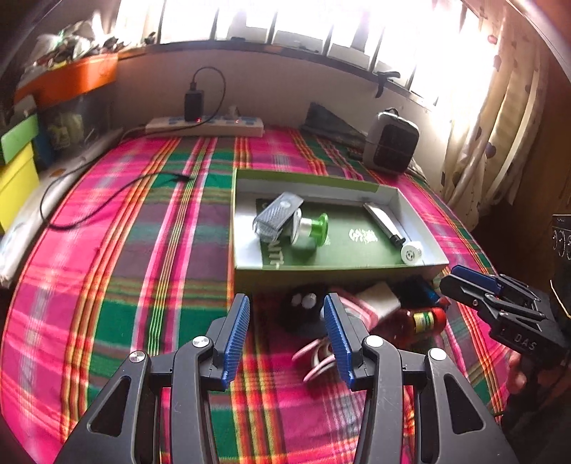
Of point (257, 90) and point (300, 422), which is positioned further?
point (257, 90)

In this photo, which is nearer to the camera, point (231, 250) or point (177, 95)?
point (231, 250)

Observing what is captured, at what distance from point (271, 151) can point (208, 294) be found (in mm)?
303

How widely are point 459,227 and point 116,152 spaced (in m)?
0.712

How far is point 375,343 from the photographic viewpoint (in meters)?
0.073

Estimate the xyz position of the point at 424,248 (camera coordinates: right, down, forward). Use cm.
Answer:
(18.5, 0.8, 24.8)

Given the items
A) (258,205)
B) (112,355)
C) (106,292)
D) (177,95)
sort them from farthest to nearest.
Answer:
(177,95), (258,205), (106,292), (112,355)

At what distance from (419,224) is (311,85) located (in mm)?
427

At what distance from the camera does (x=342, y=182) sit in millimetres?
281

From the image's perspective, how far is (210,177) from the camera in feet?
0.917

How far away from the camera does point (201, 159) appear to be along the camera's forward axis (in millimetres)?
315

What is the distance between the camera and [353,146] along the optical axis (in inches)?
19.86

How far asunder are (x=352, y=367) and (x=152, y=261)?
18.2cm

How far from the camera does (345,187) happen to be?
0.286 m

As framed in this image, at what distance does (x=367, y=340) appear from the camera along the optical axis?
0.245 ft

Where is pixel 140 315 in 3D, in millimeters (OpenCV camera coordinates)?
(-113, 57, 138)

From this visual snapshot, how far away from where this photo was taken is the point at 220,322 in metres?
0.091

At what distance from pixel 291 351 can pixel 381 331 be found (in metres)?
0.084

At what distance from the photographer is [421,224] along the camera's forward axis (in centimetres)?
25.4

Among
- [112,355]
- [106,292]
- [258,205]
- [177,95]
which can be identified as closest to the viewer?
[112,355]

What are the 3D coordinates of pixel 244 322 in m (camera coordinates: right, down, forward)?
(-0.020, 0.040, 0.103)

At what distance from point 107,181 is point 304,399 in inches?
14.08

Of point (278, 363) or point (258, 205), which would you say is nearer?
point (278, 363)
